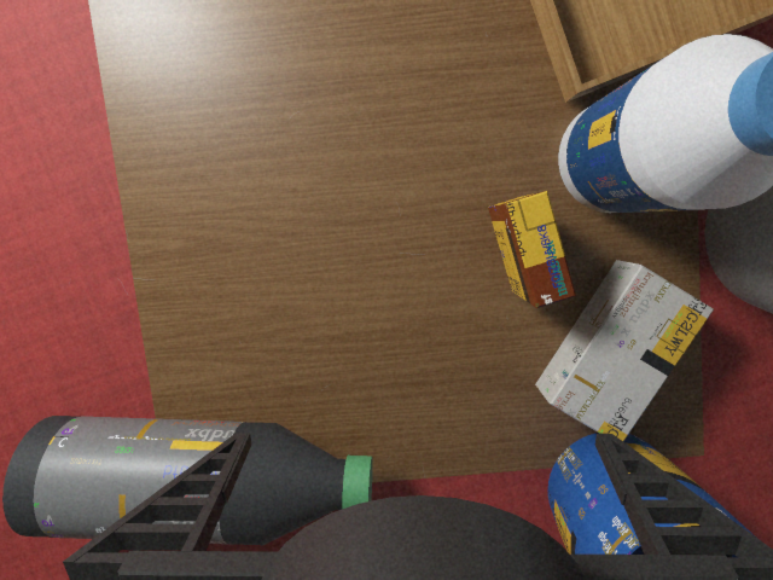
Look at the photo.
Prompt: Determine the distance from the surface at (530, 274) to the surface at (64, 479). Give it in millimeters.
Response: 241

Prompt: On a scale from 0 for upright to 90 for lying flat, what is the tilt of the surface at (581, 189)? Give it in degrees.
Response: 0

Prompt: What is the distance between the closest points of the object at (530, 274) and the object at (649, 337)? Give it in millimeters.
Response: 28

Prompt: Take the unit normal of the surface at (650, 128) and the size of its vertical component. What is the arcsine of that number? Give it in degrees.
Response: 31

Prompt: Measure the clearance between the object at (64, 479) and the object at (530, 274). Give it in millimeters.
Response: 116

